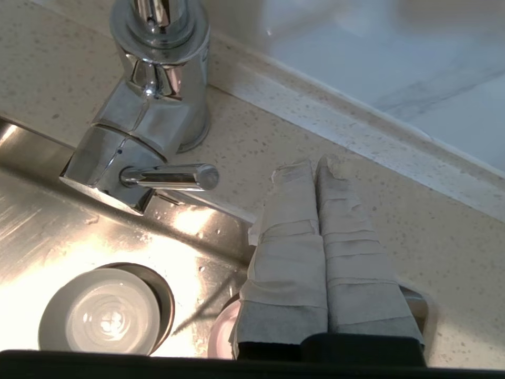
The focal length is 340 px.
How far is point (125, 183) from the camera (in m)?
0.18
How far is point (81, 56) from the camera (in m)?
0.26
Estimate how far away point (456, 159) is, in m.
0.27
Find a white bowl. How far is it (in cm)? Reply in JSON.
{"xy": [101, 316], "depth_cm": 41.3}
